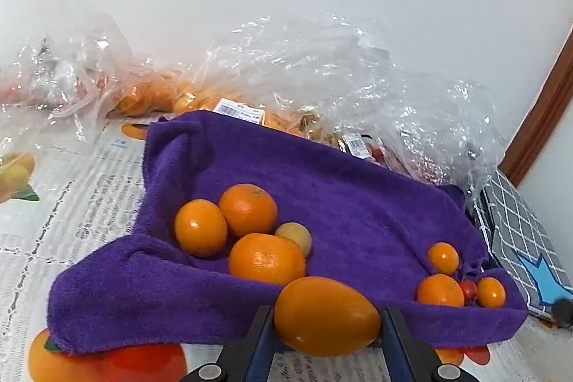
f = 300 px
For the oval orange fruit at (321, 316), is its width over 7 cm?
no
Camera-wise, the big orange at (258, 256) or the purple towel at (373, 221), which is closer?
the big orange
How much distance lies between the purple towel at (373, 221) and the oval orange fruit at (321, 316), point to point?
21.4 cm
